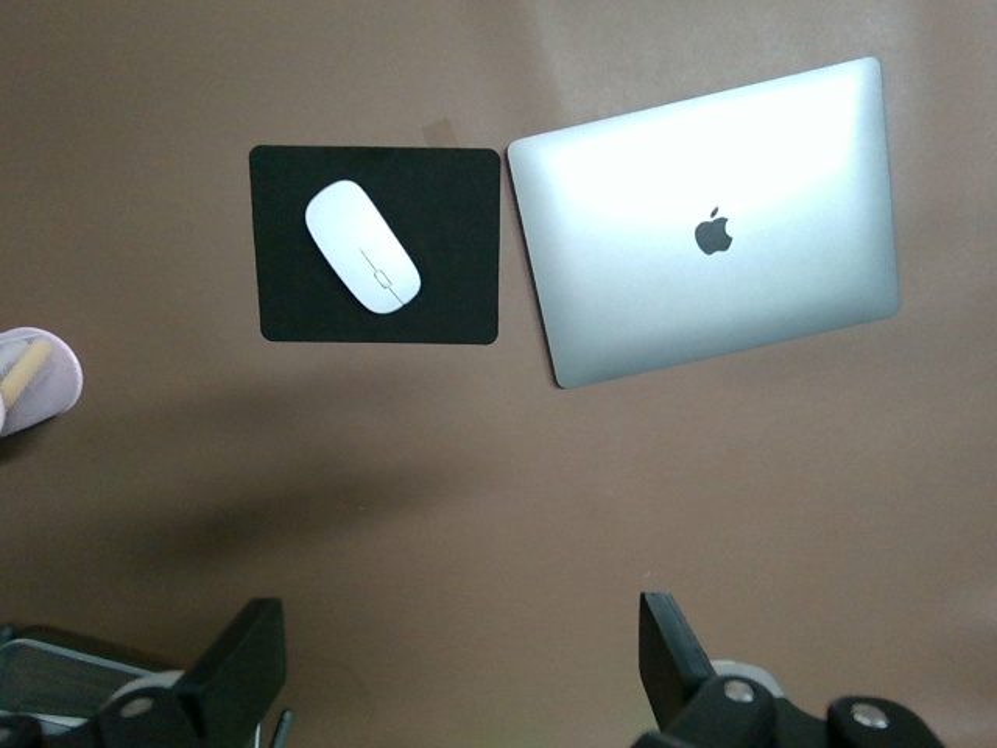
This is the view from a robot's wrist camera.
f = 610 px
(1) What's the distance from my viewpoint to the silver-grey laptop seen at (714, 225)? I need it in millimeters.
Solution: 499 mm
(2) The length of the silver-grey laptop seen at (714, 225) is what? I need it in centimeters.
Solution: 30.1 cm
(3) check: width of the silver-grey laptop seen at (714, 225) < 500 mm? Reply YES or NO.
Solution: YES
